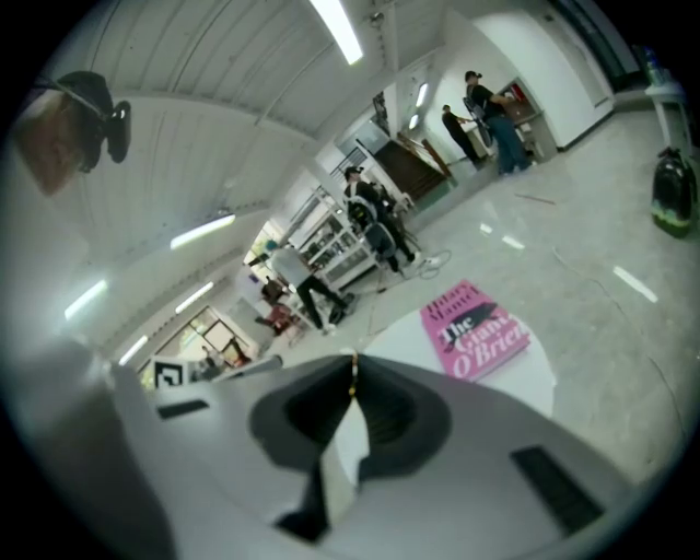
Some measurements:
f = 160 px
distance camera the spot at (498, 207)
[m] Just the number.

1.649

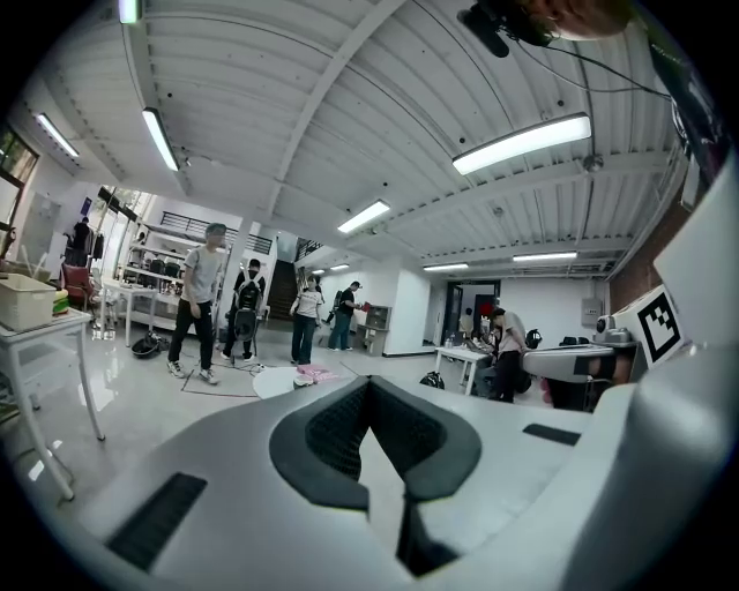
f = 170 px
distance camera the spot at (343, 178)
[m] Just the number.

2.196

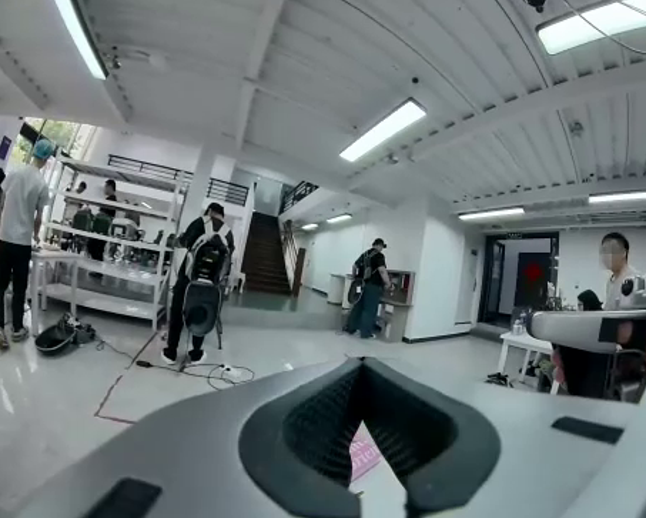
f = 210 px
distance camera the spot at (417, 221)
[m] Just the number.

3.718

